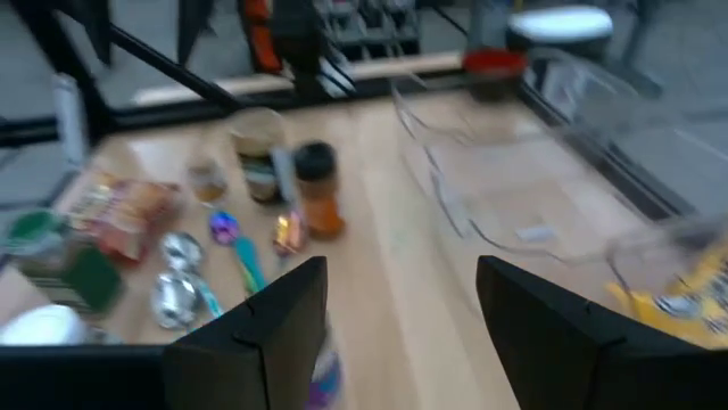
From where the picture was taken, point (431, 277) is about 15 inches away.
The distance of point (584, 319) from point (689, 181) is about 18 inches.
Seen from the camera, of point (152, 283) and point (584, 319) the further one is point (152, 283).
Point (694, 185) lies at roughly 15 inches from the camera.
